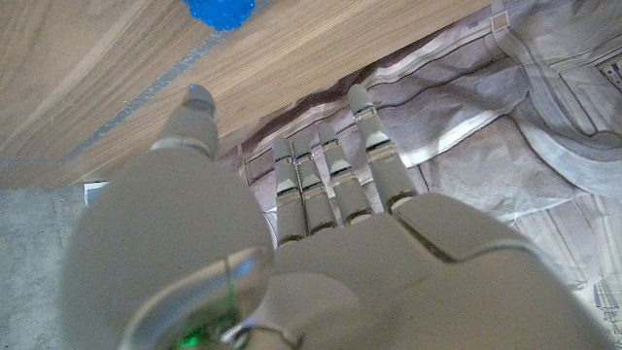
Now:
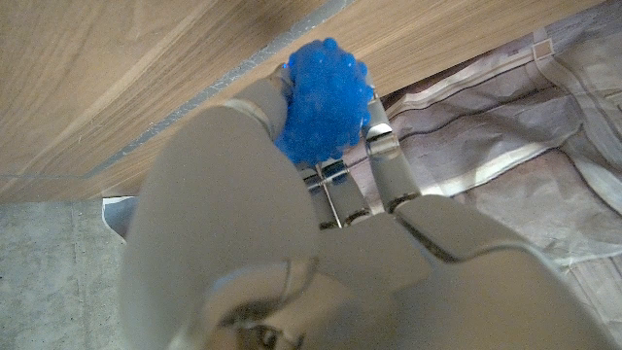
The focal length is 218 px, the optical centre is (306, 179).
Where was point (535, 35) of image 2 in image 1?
[492, 7]
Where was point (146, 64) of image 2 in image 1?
[111, 39]
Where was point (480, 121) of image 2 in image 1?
[443, 92]
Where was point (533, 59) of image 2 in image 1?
[491, 31]
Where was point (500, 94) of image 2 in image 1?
[461, 66]
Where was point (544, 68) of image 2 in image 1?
[500, 40]
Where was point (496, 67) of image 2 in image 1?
[458, 39]
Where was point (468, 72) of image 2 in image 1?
[434, 45]
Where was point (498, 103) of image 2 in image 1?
[459, 75]
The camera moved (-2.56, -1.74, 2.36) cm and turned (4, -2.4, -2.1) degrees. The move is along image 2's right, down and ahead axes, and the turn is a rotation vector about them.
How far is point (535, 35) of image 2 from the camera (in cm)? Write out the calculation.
In image 1: (492, 7)
Lens distortion: small, but non-square pixels can throw off triangulation
Depth by eye ~ 35.5 cm
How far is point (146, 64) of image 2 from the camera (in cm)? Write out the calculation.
In image 1: (111, 39)
Lens distortion: small, but non-square pixels can throw off triangulation
Depth by eye ~ 22.3 cm
